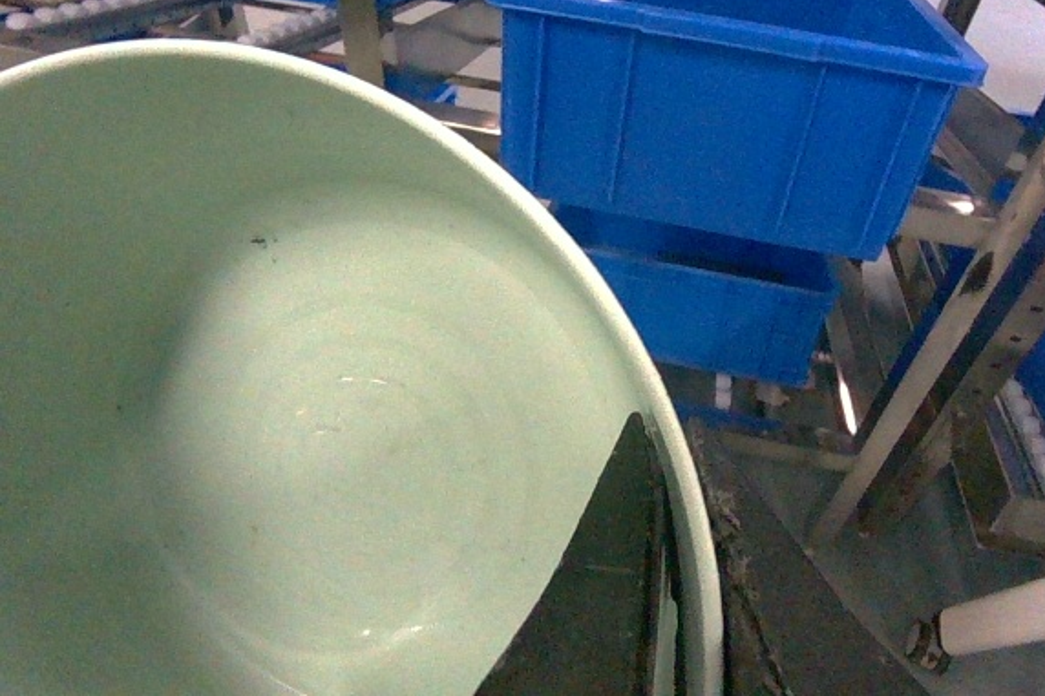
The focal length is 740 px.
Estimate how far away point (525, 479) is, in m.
0.112
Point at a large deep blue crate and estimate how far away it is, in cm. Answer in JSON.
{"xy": [753, 83], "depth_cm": 53.3}
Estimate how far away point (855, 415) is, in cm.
107.7
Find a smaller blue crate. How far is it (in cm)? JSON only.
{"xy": [764, 331], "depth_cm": 104.2}
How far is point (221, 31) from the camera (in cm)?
122.6
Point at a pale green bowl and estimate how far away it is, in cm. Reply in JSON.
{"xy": [322, 380], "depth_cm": 11.9}
